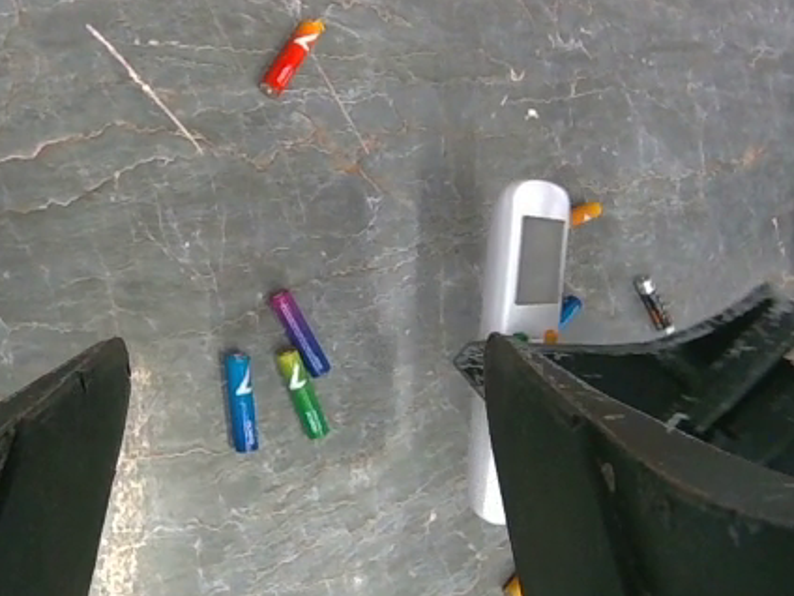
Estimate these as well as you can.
Judging by eye, the orange battery at (x=296, y=51) is 339 millimeters from the camera.
I need to move sideways to line up with the orange battery at (x=296, y=51), and the move is 5 millimeters to the left.
The Euclidean distance from the gripper fingertips to the blue battery at (x=238, y=373) is 173 millimeters.
